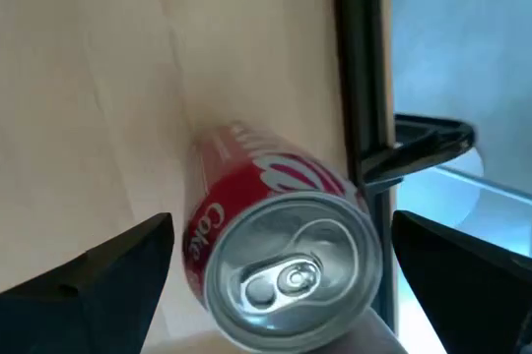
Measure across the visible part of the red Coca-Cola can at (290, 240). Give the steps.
Physical size ≈ 6.2 cm
Endpoints: (184, 231), (379, 248)
Size in the image = √((379 − 184)² + (248 − 231)²) = 196 px
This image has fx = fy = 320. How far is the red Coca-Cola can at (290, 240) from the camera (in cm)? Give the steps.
Distance from the camera = focal length × physical size / size in the image = 320 × 6.2 / 196 = 10.1 cm
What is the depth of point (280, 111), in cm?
20.5
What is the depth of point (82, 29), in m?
0.17
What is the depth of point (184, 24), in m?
0.18
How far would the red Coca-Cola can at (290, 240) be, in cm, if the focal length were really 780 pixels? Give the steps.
Distance from the camera = focal length × physical size / size in the image = 780 × 6.2 / 196 = 24.7 cm
